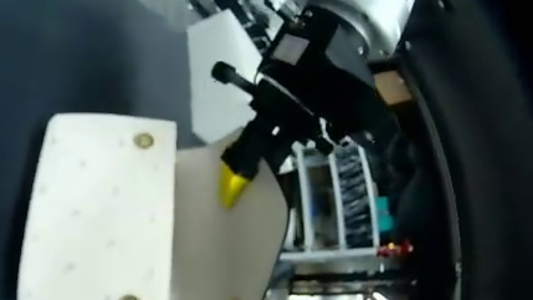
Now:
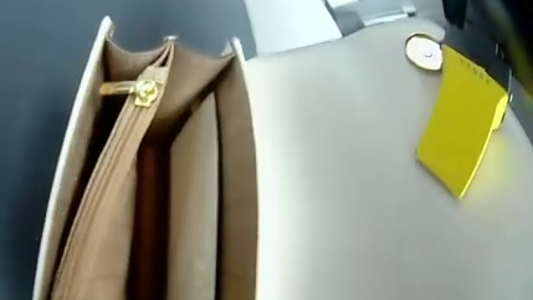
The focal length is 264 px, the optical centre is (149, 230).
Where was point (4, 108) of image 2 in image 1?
[14, 152]
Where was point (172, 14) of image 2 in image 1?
[127, 78]
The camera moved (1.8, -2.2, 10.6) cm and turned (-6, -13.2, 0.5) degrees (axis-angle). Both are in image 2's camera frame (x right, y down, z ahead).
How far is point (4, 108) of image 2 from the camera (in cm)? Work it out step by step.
Same point in image 1: (14, 152)
Lens distortion: too large to triangulate
Depth ≈ 14.9 cm
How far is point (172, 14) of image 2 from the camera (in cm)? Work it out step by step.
Same point in image 1: (127, 78)
Lens distortion: too large to triangulate
Depth ≈ 24.1 cm
